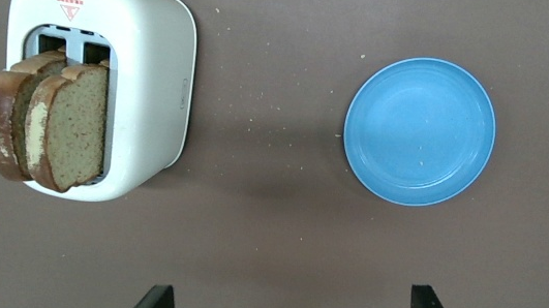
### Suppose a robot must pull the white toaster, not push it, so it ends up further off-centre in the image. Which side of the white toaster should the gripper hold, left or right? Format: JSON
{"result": "left"}

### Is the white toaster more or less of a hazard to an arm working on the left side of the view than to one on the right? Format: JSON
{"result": "more"}

